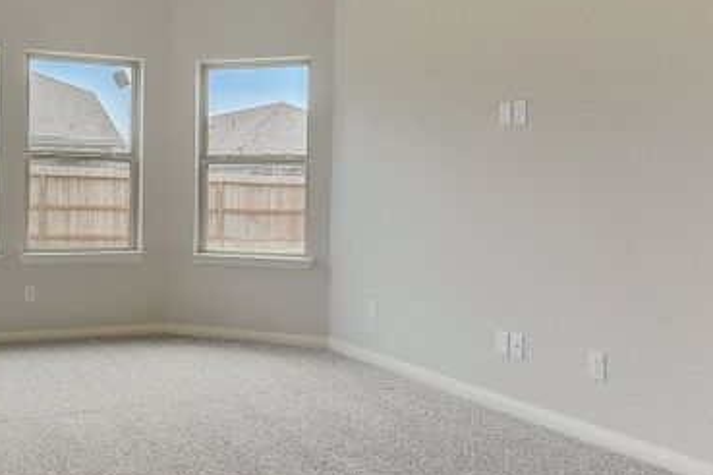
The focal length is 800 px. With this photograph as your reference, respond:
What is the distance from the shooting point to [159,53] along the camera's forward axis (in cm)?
561

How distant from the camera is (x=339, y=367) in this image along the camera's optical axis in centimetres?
502

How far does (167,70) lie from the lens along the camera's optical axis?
566 centimetres

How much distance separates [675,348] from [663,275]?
29cm

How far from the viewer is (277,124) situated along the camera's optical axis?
5.62 meters

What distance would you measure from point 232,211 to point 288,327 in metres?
0.92

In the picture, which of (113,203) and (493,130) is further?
(113,203)

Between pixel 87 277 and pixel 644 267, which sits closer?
pixel 644 267

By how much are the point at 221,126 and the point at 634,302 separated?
10.3 ft

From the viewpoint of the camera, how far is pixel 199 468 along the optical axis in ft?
10.3

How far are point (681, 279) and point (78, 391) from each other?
9.44ft

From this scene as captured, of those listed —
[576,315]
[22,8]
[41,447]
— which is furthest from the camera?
[22,8]

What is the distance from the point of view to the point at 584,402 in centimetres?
392

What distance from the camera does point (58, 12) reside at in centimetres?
518

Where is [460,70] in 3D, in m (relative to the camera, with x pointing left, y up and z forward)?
(-0.53, 0.92, 4.49)

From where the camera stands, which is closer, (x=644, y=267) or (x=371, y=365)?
(x=644, y=267)

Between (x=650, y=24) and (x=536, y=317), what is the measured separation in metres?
1.43

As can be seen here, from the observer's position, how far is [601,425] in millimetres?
3853

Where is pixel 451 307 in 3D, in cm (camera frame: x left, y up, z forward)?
(-48, -37, 460)

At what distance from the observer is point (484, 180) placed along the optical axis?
4.36 meters

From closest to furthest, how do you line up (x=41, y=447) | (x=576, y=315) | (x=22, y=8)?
1. (x=41, y=447)
2. (x=576, y=315)
3. (x=22, y=8)

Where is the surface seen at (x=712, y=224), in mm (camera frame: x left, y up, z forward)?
(-1313, 64, 3391)

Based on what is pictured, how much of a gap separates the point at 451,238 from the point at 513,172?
1.84 feet
